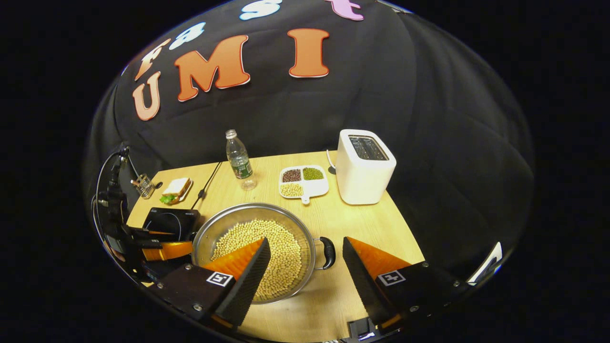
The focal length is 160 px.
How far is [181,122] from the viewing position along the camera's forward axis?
18.92 inches

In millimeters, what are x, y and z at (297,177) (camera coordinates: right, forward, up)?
(-27, 503, -9)

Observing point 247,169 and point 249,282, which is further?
point 247,169

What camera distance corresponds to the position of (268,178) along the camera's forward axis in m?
0.533

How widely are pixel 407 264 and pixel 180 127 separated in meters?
0.854

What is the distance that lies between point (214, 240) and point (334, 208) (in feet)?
1.108

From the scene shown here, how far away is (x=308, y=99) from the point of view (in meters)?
0.514

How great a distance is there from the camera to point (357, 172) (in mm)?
332

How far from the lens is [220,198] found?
45.0cm

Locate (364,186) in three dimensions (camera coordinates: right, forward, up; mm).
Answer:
(145, 357, -33)

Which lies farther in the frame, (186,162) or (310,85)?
(186,162)

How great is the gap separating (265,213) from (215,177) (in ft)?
1.127

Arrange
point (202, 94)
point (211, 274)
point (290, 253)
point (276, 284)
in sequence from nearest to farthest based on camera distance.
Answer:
point (211, 274)
point (276, 284)
point (290, 253)
point (202, 94)

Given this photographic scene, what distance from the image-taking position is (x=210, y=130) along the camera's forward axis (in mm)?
545

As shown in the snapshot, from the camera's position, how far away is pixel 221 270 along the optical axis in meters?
0.077

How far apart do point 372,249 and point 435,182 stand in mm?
658

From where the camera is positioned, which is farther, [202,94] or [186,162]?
[186,162]

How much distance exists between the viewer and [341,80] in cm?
46.2

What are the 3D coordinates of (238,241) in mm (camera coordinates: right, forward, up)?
(-163, 311, -184)

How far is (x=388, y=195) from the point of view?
0.430m

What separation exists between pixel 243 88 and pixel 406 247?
2.534 feet

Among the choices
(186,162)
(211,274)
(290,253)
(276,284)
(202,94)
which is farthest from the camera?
(186,162)

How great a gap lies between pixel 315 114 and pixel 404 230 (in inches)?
21.78
